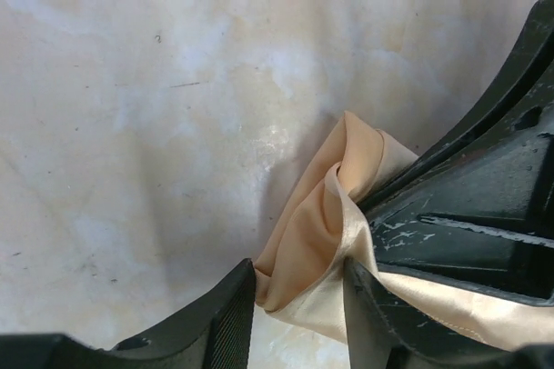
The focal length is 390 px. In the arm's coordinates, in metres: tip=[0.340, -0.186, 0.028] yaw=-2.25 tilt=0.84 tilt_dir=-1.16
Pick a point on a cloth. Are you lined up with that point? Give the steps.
Cloth: at (320, 234)
Spot straight below the gripper: (299, 269)
Gap right in the picture ≈ 0.003 m
Gap up in the picture ≈ 0.015 m
Picture right, in the arm's axes = (cos(yaw), sin(yaw)) = (cos(-2.25), sin(-2.25)) = (-0.628, -0.778)
Picture up, in the arm's axes = (-sin(yaw), cos(yaw)) = (0.778, -0.628)
Move = gap right * picture right + gap up * picture up = 0.003 * (-0.628, -0.778) + 0.015 * (0.778, -0.628) = (0.010, -0.012) m
Target = tip + move = (0.340, -0.186) + (0.010, -0.012) = (0.350, -0.198) m
Length of the move = sqrt(0.010^2 + (-0.012)^2) = 0.016 m
Lined up (within 0.02 m)? 0.016 < 0.02, so yes
